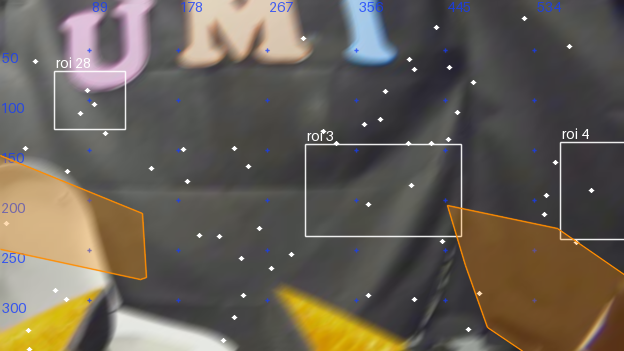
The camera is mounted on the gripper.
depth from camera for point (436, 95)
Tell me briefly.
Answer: Estimated at 967 mm.
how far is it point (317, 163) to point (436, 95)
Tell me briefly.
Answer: About 489 mm.
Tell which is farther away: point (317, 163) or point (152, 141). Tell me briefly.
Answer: Point (317, 163) lies farther out.
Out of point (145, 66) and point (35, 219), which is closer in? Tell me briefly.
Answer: Point (35, 219) is closest.
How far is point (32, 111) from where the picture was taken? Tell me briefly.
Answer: It's 630 mm away.
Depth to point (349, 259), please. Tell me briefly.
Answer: Point (349, 259) sits about 929 mm away.
